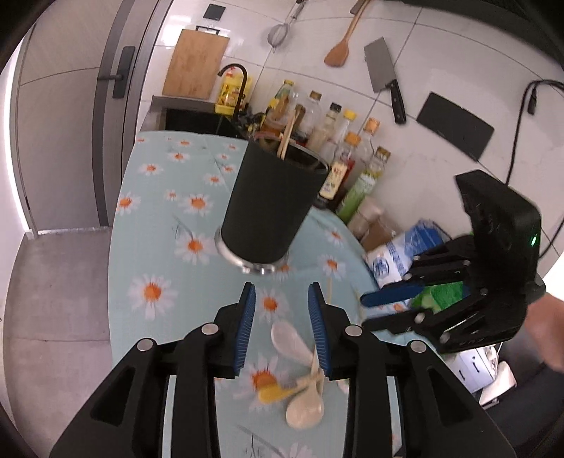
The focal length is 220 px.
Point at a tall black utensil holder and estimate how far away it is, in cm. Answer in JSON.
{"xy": [273, 200], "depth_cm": 24.1}
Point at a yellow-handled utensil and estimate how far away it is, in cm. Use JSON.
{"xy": [273, 392], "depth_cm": 17.6}
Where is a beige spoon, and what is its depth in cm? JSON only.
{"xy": [306, 410], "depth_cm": 16.8}
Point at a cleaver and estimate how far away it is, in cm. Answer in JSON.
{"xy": [382, 75], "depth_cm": 41.5}
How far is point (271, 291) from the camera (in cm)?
29.2
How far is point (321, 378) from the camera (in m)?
0.208
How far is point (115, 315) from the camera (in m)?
0.173
